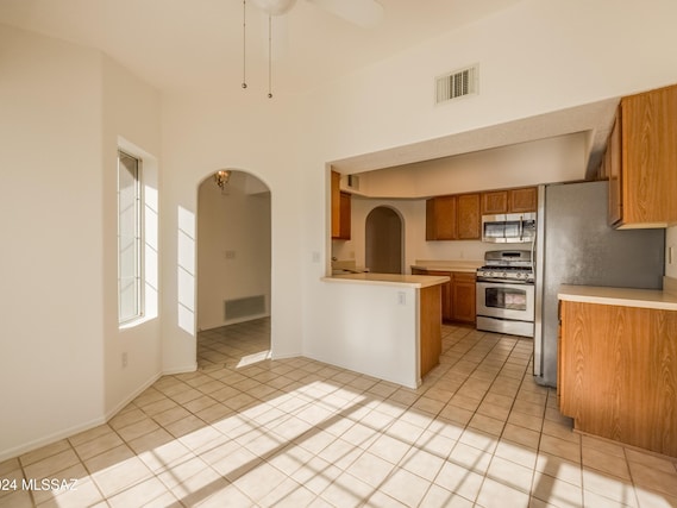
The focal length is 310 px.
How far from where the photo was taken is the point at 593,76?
195cm

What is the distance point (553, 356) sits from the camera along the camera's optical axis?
274 cm

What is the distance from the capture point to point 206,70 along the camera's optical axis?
3.02 metres

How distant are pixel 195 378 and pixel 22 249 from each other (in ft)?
5.96

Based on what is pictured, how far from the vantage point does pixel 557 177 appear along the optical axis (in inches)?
174

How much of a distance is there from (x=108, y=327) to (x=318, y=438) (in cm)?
187

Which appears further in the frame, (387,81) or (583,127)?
(387,81)

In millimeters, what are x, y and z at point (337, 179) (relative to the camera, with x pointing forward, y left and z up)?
(3849, 1, 939)

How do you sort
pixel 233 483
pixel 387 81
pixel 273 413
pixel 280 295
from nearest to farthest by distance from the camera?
1. pixel 233 483
2. pixel 273 413
3. pixel 387 81
4. pixel 280 295

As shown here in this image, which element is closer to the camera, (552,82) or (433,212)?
(552,82)

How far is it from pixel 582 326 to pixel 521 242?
300cm

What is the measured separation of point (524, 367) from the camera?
3286 millimetres

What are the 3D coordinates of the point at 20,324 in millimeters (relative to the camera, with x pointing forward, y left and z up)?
(2157, 2092, -463)

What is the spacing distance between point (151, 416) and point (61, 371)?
704 millimetres

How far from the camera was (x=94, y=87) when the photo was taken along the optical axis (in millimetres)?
2478

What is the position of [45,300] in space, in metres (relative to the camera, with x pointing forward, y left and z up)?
(2.24, 2.01, -0.32)

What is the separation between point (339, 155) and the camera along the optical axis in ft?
11.1

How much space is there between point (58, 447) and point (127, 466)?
65 centimetres

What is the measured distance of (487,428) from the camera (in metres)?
2.16

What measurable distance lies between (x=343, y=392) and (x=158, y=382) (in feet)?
6.13

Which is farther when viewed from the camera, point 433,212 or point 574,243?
point 433,212

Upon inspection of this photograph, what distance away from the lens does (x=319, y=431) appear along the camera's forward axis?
7.29 feet

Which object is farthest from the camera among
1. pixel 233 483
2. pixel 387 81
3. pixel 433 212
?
pixel 433 212
